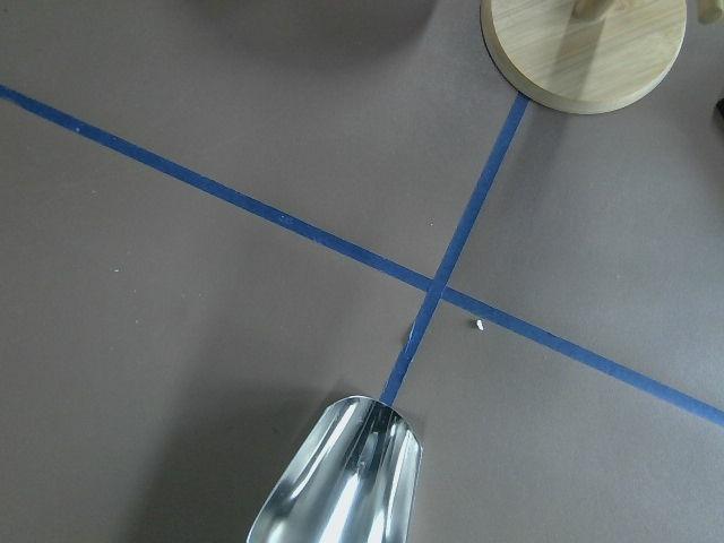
depth to the spot at [622, 339]:
14.6 in
lens-to-spot at [690, 29] distance:
15.4 in
the spot at [188, 457] / the spot at [119, 173] distance:
8.2 in
the spot at [234, 308] distance from viewpoint:
14.6 in
the spot at [690, 29] to the spot at [622, 339] dist:
9.5 in
the spot at [334, 105] depth estimate:
15.1 in
